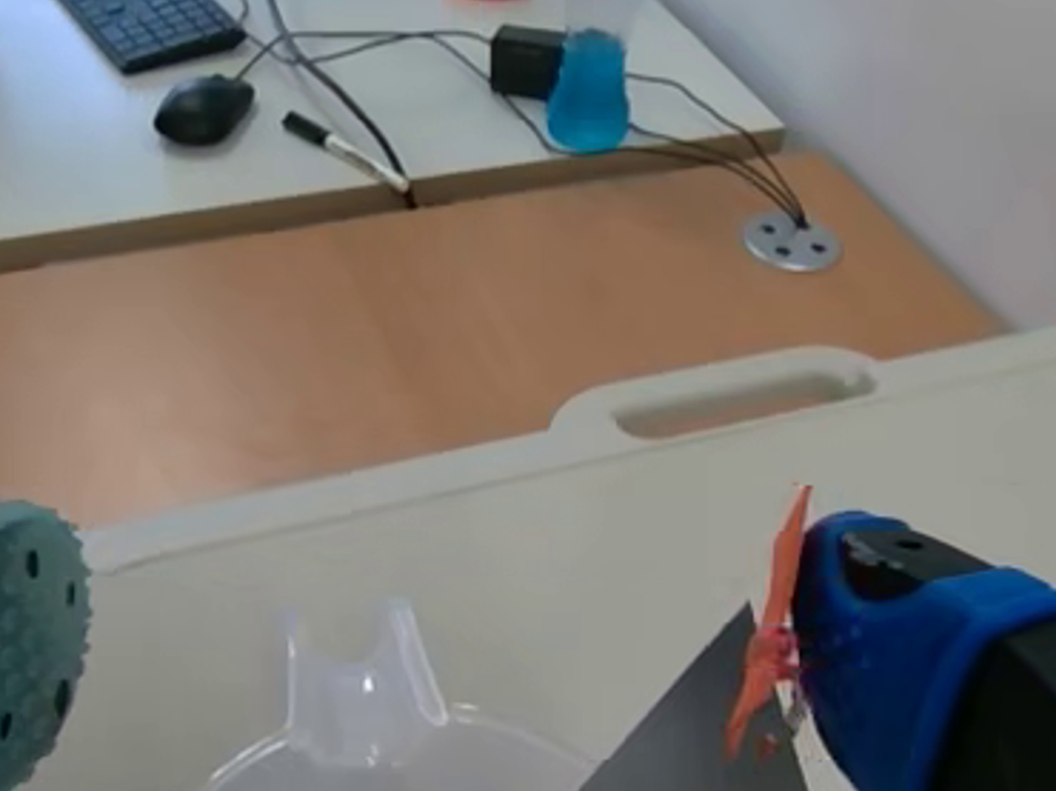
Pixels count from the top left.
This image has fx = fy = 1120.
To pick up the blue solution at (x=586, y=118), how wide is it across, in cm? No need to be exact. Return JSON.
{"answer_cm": 6}
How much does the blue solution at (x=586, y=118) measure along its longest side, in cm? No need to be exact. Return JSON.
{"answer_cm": 9}
